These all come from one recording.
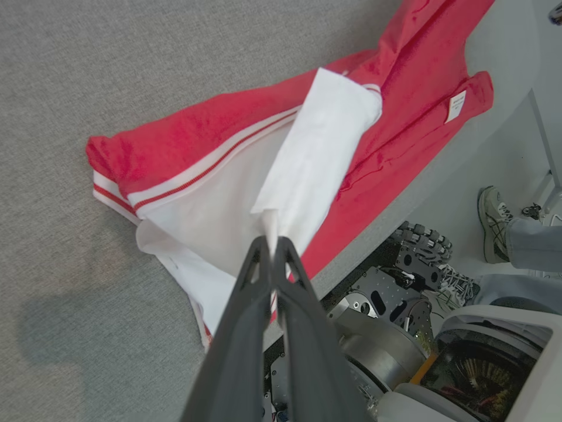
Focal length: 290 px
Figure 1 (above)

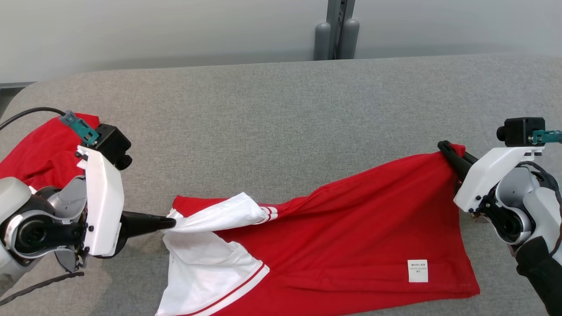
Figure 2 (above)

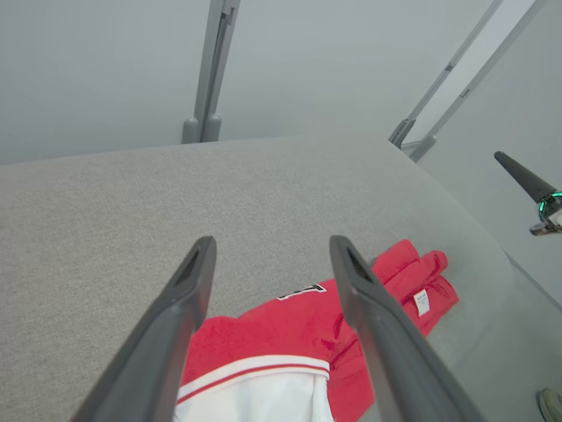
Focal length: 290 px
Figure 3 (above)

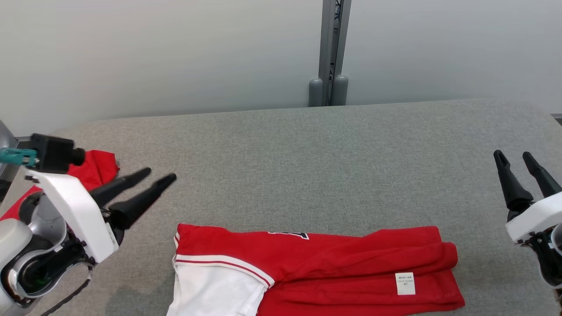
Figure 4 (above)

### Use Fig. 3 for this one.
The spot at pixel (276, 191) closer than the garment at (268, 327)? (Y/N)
N

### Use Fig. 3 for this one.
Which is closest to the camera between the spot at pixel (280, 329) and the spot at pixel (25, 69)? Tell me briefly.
That would be the spot at pixel (280, 329).

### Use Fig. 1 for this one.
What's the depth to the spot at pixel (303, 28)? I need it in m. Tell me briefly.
About 0.268 m.

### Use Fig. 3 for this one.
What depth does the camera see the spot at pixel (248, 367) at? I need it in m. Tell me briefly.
Somewhere near 0.250 m.

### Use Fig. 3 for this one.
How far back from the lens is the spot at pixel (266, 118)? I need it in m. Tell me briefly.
Maybe 0.891 m.

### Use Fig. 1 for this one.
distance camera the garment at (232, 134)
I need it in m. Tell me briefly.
It's 0.205 m away.

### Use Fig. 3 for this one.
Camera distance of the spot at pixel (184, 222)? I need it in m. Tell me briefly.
Depth: 0.358 m.

